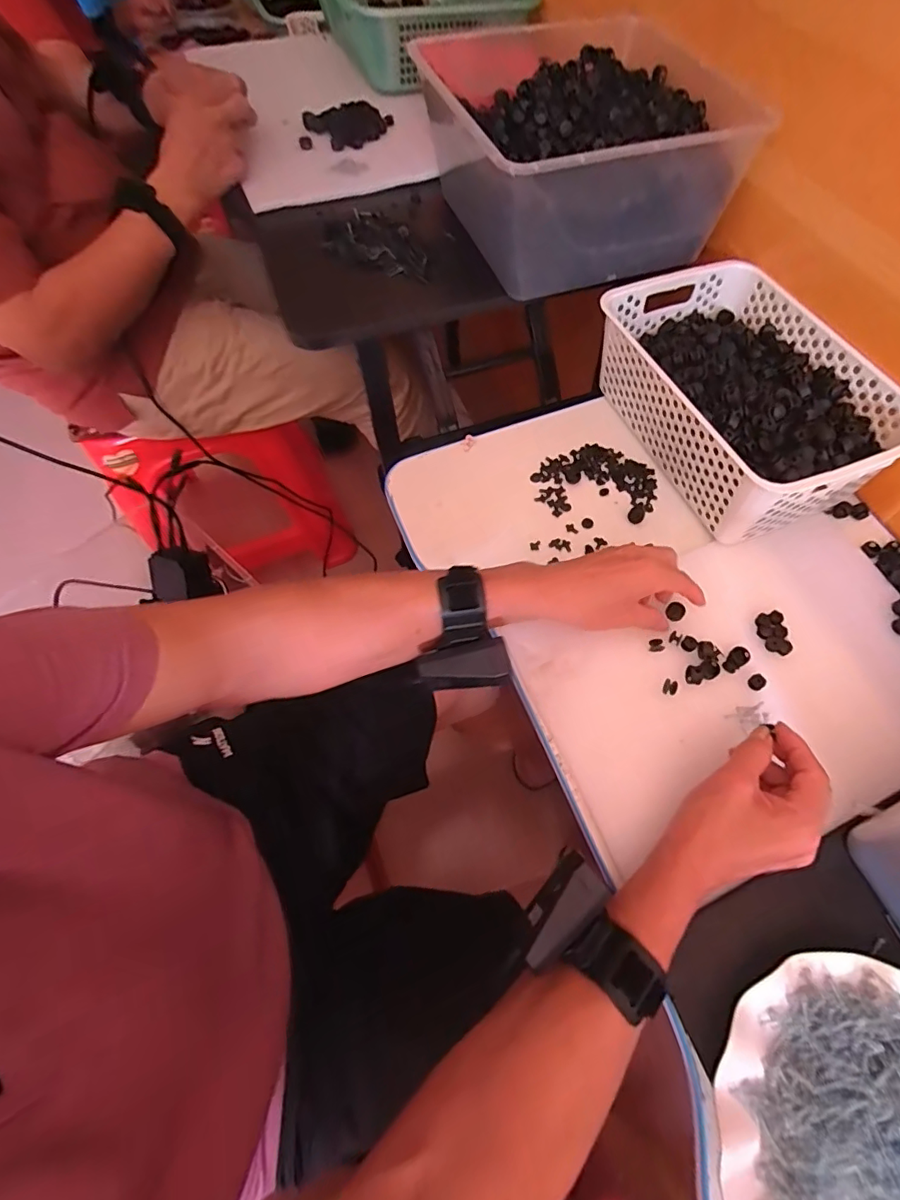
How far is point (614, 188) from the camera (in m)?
0.546
